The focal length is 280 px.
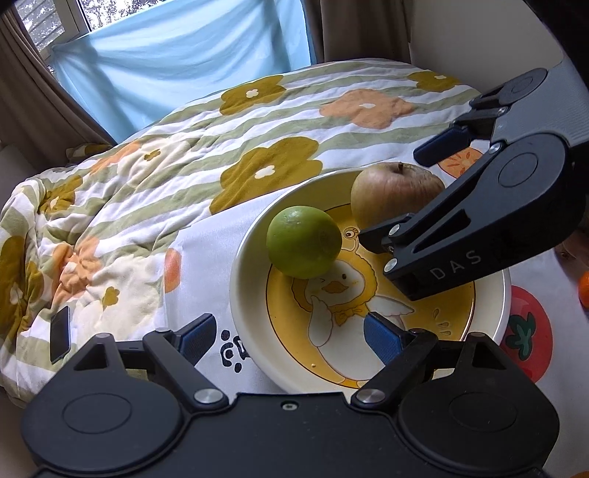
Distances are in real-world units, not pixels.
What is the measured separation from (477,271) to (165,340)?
114mm

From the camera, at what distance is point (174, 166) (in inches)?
29.02

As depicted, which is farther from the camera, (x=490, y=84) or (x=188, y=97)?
(x=188, y=97)

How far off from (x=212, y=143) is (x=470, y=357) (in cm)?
86.7

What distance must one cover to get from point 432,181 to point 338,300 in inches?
4.24

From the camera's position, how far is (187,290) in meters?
0.229

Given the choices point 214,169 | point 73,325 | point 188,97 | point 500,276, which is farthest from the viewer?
point 188,97

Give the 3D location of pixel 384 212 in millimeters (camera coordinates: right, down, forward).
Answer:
(60, -28, 166)

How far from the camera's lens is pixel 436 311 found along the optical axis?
17.1 cm

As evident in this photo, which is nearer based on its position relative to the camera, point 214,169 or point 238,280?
point 238,280

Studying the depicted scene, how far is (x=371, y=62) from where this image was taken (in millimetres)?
958

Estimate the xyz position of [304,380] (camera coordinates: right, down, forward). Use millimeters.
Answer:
(9, 73, 149)

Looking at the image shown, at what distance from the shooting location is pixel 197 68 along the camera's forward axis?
43.13 inches

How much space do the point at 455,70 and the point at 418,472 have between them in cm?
141.5

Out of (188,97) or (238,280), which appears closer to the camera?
(238,280)

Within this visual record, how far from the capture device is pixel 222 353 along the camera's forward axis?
0.625 ft

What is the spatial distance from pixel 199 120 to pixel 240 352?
0.957 meters

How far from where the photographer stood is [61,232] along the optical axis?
0.637 m

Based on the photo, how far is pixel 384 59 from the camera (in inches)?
41.35

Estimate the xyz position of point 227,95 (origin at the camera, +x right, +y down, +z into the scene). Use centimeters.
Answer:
(-25.1, -64.7, 95.1)

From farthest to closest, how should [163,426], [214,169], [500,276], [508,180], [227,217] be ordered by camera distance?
[214,169] > [227,217] > [500,276] > [508,180] > [163,426]

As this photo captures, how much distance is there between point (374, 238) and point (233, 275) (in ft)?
0.320

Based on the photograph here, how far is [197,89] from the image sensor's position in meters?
1.179
